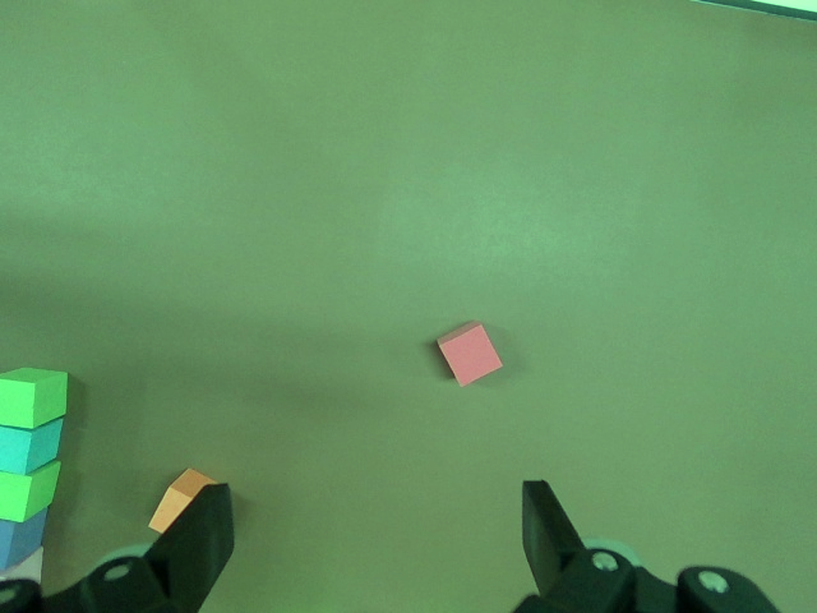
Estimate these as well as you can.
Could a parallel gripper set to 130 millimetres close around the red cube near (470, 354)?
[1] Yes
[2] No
[1] Yes
